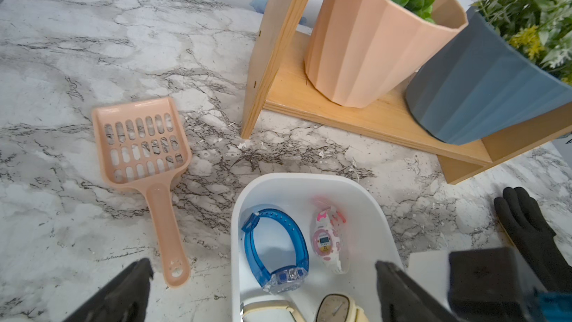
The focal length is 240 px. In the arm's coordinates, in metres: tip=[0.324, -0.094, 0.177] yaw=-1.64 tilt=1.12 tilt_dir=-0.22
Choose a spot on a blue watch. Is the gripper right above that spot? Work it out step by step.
Blue watch: pixel (284, 279)
Going straight down, the gripper lands at: (209, 301)
Error right in the picture ≈ 0.061 m
Error up in the picture ≈ 0.014 m
Picture right, in the arm's axes = (cos(yaw), sin(yaw)) = (cos(-1.64), sin(-1.64)) = (-0.069, -0.998)
Picture up, in the arm's axes = (-sin(yaw), cos(yaw)) = (0.998, -0.069)
Move = error right · picture right + error up · picture up = 0.061 · (-0.069, -0.998) + 0.014 · (0.998, -0.069) = (0.010, -0.062) m
Target = tip + move = (0.324, -0.094) + (0.010, -0.062) = (0.334, -0.156) m
Length of the move = √(0.010² + (-0.062)²) = 0.063 m
Lined up (within 0.02 m)? 0.063 ≥ 0.02, so no
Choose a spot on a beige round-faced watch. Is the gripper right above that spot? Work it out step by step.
Beige round-faced watch: pixel (341, 321)
Going straight down, the gripper lands at: (209, 301)
Error right in the picture ≈ 0.078 m
Error up in the picture ≈ -0.016 m
Picture right, in the arm's axes = (cos(yaw), sin(yaw)) = (cos(-1.64), sin(-1.64)) = (-0.069, -0.998)
Picture up, in the arm's axes = (-sin(yaw), cos(yaw)) = (0.998, -0.069)
Move = error right · picture right + error up · picture up = 0.078 · (-0.069, -0.998) + (-0.016) · (0.998, -0.069) = (-0.021, -0.077) m
Target = tip + move = (0.324, -0.094) + (-0.021, -0.077) = (0.303, -0.171) m
Length of the move = √((-0.021)² + (-0.077)²) = 0.080 m
Lined up (within 0.02 m)? 0.080 ≥ 0.02, so no
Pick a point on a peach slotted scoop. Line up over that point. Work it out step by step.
Peach slotted scoop: pixel (142, 141)
Going straight down, the gripper lands at: (209, 301)
Error right in the picture ≈ -0.099 m
Error up in the picture ≈ 0.147 m
Picture right, in the arm's axes = (cos(yaw), sin(yaw)) = (cos(-1.64), sin(-1.64)) = (-0.069, -0.998)
Picture up, in the arm's axes = (-sin(yaw), cos(yaw)) = (0.998, -0.069)
Move = error right · picture right + error up · picture up = -0.099 · (-0.069, -0.998) + 0.147 · (0.998, -0.069) = (0.154, 0.089) m
Target = tip + move = (0.324, -0.094) + (0.154, 0.089) = (0.478, -0.005) m
Length of the move = √(0.154² + 0.089²) = 0.178 m
Lined up before moving (within 0.02 m)? 0.178 ≥ 0.02, so no
